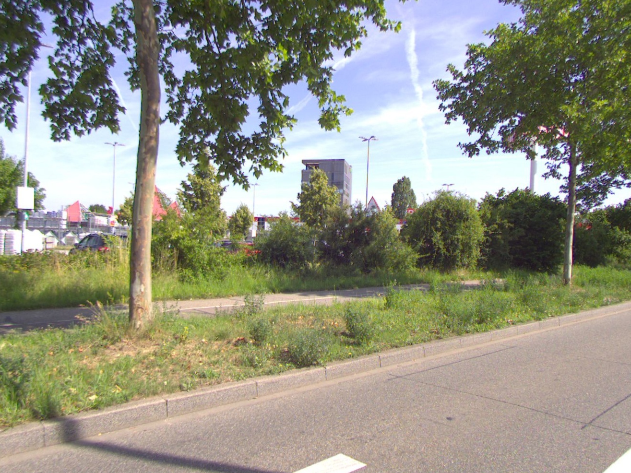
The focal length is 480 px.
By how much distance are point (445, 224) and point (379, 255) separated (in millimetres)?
4186

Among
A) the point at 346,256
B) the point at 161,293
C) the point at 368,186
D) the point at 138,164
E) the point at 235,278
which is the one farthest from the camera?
the point at 368,186

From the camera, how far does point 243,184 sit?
892 centimetres

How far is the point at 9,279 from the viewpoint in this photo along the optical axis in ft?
35.7

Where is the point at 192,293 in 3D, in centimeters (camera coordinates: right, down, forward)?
(-347, 154, 1319)

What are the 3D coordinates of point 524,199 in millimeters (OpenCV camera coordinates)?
(12973, -2200, 30357)

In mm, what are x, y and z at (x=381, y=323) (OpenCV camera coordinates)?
(1117, 1430, 8141)

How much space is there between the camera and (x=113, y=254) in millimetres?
13960

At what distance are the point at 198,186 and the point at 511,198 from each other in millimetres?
20035

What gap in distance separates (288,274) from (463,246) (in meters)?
10.1

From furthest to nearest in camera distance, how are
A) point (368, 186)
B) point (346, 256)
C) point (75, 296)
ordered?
point (368, 186) → point (346, 256) → point (75, 296)

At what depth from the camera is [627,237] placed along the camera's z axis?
1772 inches

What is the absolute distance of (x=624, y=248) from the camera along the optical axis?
4504 cm

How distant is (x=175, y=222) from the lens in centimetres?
1563

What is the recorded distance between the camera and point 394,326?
7.89 metres

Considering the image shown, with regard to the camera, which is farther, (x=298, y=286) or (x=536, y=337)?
(x=298, y=286)

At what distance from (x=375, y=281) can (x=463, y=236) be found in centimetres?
661

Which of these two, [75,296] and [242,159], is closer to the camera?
[242,159]

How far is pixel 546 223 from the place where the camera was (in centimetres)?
2958

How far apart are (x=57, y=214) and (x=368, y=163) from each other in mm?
42496

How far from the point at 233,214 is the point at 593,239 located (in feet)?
109

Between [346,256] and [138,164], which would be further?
[346,256]

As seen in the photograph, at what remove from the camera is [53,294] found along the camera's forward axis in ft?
36.4
